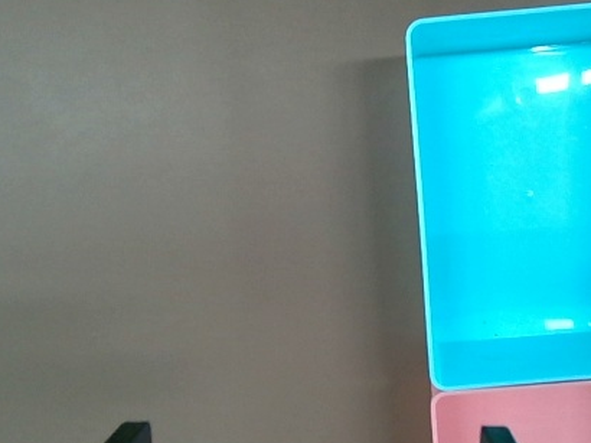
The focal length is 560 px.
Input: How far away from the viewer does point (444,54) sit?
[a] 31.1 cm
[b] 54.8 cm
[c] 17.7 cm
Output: [b] 54.8 cm
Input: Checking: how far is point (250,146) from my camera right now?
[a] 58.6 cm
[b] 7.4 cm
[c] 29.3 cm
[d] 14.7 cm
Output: [a] 58.6 cm
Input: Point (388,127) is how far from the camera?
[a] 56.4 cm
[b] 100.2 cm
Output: [a] 56.4 cm
